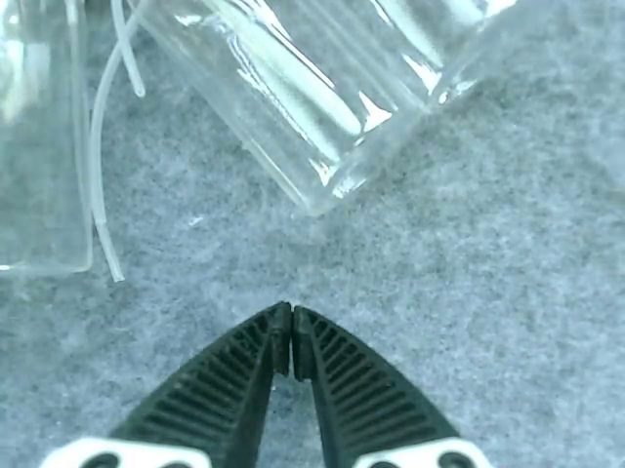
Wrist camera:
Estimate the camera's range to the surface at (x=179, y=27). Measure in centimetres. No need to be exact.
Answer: 15
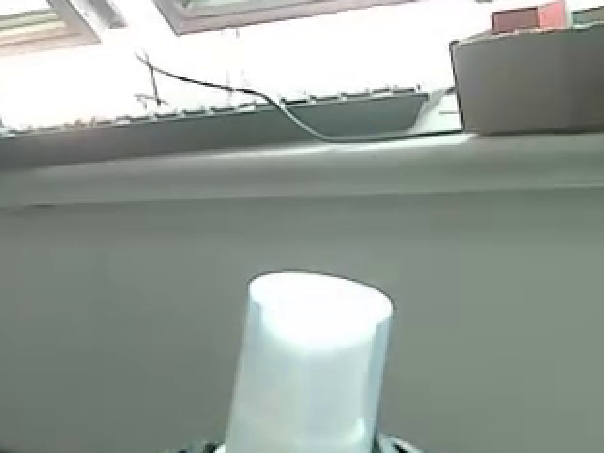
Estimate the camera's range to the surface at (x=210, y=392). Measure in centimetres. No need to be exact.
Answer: 65
